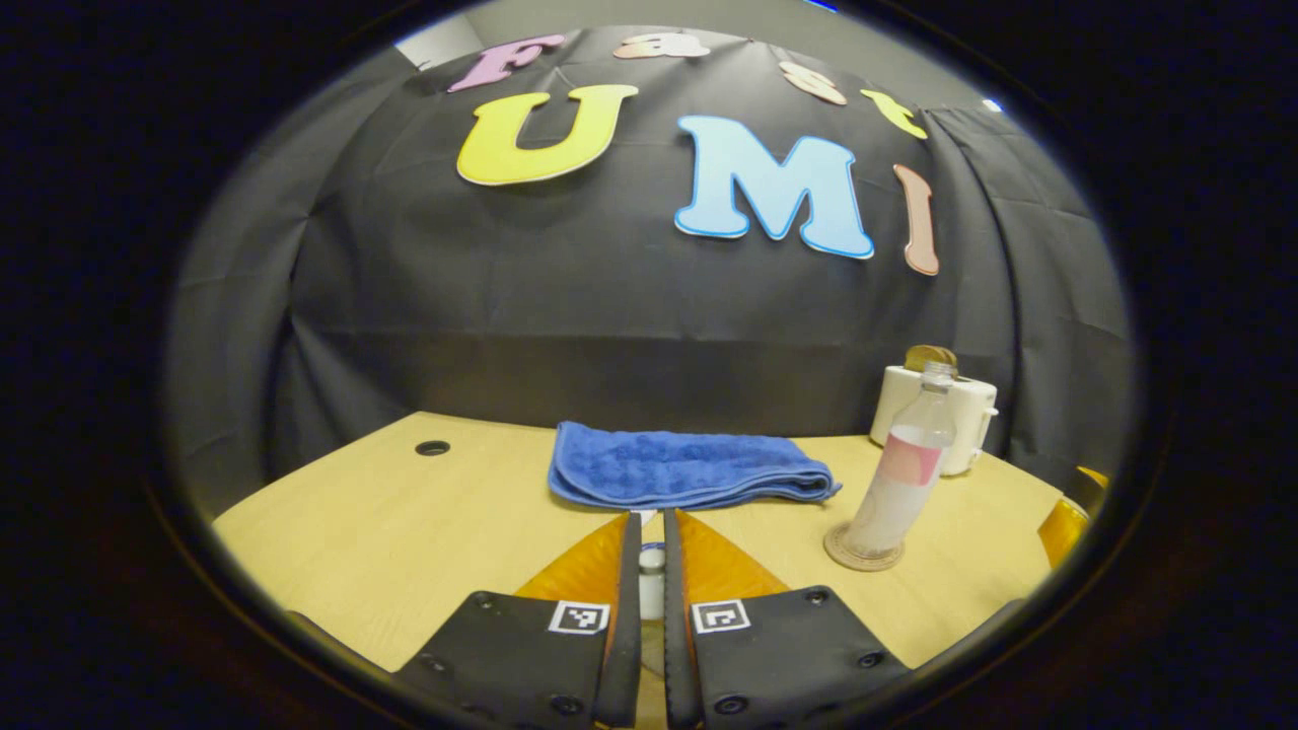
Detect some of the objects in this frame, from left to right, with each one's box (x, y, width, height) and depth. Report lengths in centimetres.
blue towel: [549, 422, 292, 87]; 39.3 cm
blue letter M: [675, 116, 199, 143]; 46.5 cm
round cork coaster: [823, 522, 82, 50]; 24.3 cm
clear plastic bottle: [841, 361, 114, 207]; 17.8 cm

